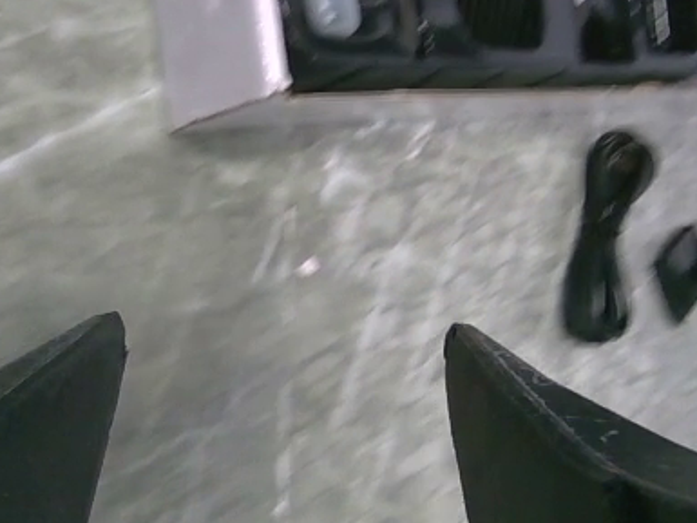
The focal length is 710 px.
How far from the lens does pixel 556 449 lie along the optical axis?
85mm

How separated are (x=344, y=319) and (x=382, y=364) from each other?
1.04 inches

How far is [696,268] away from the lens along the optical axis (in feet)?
1.376

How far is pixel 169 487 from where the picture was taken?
0.219m

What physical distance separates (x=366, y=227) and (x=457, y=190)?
0.054 m

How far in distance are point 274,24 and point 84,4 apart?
0.224 feet

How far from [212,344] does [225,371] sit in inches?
0.41

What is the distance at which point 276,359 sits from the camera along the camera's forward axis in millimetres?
245

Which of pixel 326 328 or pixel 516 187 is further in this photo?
pixel 516 187

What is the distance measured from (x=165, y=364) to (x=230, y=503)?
0.053m

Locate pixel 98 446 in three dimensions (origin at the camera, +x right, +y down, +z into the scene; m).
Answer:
(-0.047, 0.035, 0.131)

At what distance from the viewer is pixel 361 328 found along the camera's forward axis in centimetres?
27.0

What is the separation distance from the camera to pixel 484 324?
0.315 m

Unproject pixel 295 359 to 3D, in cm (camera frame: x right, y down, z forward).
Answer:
(-1.9, 3.5, 25.1)

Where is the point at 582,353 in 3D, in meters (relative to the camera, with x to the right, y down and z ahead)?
(0.117, 0.046, 0.362)

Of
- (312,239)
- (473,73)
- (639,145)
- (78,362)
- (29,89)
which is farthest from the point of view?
(639,145)

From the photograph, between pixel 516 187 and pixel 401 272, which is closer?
pixel 401 272

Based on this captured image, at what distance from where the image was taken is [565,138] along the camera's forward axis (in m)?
0.355

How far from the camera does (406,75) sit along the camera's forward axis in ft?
0.683

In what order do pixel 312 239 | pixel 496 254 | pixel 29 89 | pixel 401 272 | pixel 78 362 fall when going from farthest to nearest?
pixel 496 254 > pixel 401 272 > pixel 312 239 > pixel 29 89 > pixel 78 362

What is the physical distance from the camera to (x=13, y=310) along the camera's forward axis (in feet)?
0.625

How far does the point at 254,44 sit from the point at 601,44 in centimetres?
16.5

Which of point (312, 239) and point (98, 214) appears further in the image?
point (312, 239)
